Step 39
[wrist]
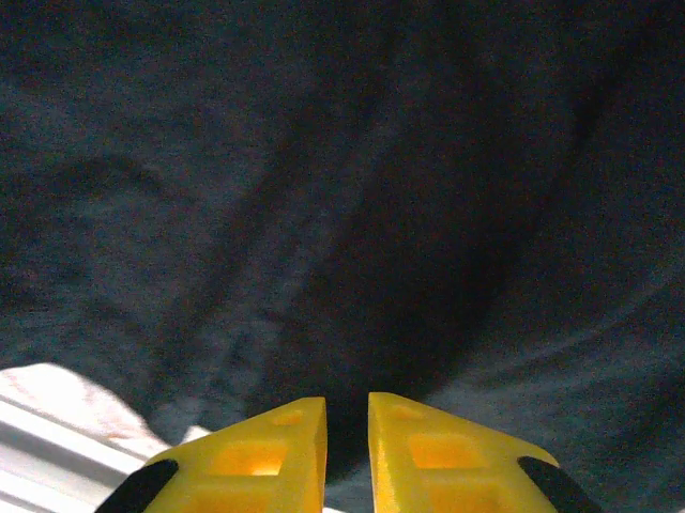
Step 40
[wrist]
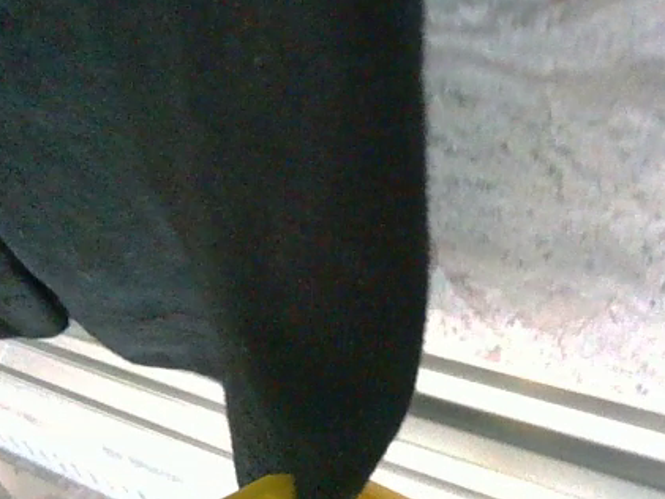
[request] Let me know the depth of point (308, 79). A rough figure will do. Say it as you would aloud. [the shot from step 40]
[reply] Ten centimetres
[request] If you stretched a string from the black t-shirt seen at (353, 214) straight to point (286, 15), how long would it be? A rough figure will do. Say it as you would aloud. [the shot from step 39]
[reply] Four centimetres
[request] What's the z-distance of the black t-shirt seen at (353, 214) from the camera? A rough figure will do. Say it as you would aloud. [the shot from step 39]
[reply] Ten centimetres
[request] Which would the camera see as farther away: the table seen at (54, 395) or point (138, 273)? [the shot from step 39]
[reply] The table seen at (54, 395)
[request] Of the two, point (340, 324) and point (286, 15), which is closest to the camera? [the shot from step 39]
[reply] Point (286, 15)
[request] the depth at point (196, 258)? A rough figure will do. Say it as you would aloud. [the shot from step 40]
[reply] Thirteen centimetres
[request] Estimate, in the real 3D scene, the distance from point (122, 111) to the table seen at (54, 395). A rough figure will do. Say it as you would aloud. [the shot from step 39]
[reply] Ten centimetres
